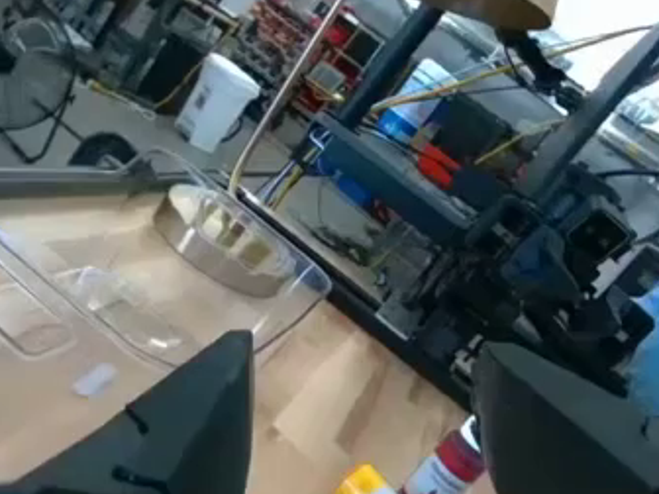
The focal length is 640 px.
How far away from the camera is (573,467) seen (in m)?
0.075

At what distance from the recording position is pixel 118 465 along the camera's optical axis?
0.060 meters

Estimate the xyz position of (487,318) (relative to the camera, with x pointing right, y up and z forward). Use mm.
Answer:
(170, -78, 691)

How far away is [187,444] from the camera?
65 mm

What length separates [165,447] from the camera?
2.53 inches

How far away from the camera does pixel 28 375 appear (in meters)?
0.244

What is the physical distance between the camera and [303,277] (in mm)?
437

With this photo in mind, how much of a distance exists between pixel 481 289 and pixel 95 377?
1.705 ft

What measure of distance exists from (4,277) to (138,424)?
19.1cm

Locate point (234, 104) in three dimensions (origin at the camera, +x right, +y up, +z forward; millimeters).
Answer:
(-465, 690, 3082)

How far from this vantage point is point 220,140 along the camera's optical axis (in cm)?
317.0

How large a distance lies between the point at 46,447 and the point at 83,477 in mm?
226

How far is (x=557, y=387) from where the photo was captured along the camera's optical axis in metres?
0.084

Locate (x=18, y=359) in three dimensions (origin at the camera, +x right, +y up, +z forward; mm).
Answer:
(-121, -44, 243)

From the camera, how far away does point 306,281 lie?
1.438 feet

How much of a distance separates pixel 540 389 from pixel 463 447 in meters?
0.346

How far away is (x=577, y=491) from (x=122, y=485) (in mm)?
52
